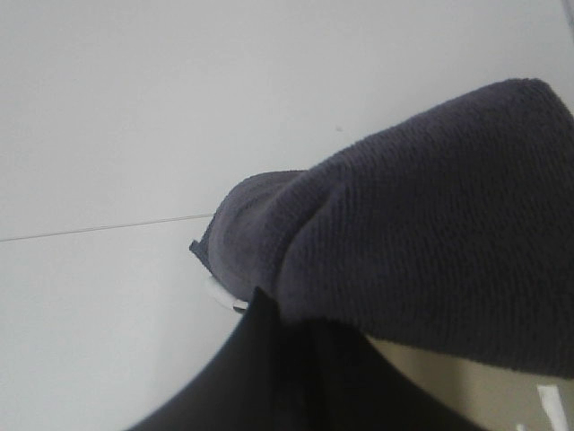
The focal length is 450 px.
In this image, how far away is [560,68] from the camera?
49.0 centimetres

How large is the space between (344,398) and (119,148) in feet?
1.891

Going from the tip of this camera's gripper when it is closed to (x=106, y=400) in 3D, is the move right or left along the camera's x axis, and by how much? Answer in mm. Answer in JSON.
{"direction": "left", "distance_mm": 192}

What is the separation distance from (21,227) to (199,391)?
607 millimetres

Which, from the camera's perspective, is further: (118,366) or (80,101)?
(80,101)

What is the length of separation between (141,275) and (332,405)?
1.611 ft

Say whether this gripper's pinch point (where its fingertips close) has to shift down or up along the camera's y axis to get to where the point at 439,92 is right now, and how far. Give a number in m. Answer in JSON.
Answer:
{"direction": "up", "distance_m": 0.153}

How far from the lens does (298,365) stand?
101 millimetres

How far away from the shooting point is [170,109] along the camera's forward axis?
1.946 feet

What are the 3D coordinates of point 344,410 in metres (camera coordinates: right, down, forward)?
(0.008, 0.030, 0.065)

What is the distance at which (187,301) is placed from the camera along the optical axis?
50.0cm

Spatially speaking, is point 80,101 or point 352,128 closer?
point 352,128

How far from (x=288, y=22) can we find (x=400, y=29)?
0.147 metres

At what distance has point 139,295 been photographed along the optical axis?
51.4 centimetres

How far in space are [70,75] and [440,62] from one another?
51.0 cm

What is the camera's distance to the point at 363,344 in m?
0.086

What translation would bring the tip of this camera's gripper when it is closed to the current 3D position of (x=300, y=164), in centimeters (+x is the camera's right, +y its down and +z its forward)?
(1.5, -7.3, 40.4)

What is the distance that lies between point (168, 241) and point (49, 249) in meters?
0.160

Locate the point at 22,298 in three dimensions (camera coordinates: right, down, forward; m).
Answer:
(-0.320, 0.119, 0.548)

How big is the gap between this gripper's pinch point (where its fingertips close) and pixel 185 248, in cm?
41.9

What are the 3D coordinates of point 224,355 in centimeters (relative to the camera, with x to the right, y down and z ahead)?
(-1.2, 2.9, 8.4)

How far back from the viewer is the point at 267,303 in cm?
10.2

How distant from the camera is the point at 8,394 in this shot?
0.511 meters

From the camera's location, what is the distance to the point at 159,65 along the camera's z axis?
623 mm

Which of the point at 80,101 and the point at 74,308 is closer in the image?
the point at 74,308
